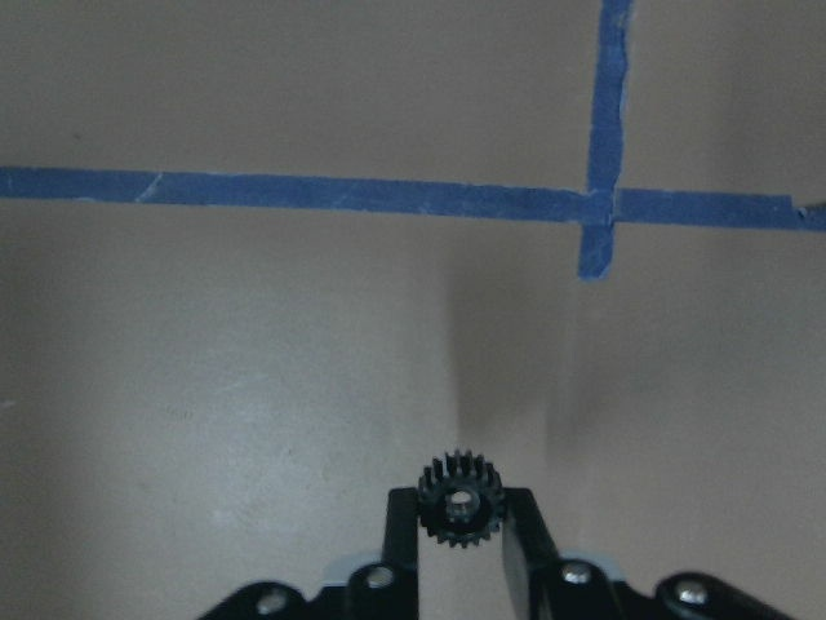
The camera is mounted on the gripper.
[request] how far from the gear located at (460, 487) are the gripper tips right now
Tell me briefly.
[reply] Measured at the fingertips, my distance to the gear located at (460, 487) is 0.5 inches.
